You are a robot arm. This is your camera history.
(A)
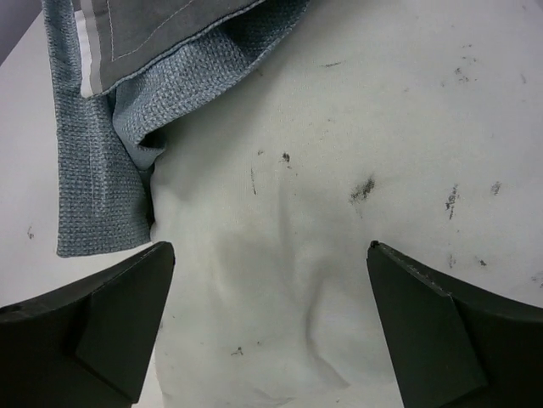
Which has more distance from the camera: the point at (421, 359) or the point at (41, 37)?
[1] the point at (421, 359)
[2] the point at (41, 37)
2
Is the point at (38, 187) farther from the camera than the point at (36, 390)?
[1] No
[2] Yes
2
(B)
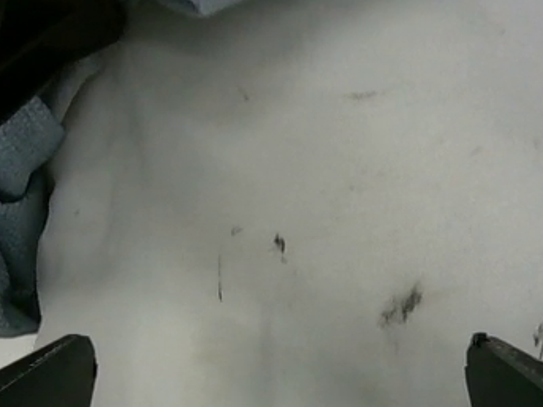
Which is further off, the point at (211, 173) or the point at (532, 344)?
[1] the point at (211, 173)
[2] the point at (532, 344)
1
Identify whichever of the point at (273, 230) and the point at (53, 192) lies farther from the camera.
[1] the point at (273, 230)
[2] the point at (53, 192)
2
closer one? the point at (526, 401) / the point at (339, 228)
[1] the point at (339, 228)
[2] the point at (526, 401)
2
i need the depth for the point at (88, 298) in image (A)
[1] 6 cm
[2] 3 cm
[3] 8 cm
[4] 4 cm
3
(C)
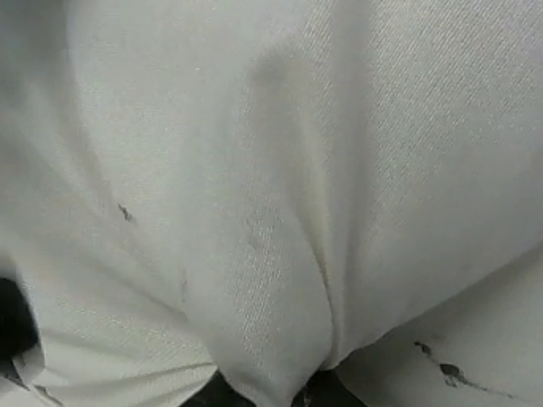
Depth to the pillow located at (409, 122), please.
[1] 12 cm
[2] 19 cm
1
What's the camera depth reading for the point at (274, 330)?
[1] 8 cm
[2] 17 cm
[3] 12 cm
3
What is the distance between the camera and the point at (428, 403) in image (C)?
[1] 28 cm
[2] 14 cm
2
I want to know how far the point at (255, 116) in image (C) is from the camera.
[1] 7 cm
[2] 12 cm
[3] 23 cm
2
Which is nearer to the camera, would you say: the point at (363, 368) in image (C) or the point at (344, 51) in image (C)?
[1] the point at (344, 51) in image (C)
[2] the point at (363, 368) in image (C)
1
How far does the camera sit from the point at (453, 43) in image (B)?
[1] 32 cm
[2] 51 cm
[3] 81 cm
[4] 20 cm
4
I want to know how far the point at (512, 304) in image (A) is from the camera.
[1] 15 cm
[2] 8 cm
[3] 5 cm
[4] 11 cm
2
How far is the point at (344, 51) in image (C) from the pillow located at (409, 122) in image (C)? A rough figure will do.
2 cm
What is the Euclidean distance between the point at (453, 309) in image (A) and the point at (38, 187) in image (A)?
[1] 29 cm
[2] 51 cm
2
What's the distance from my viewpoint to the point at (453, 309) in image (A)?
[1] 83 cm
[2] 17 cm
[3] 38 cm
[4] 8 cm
4
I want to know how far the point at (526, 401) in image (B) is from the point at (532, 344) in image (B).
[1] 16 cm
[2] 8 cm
2
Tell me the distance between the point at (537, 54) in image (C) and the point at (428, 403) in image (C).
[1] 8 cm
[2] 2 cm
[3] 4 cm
1
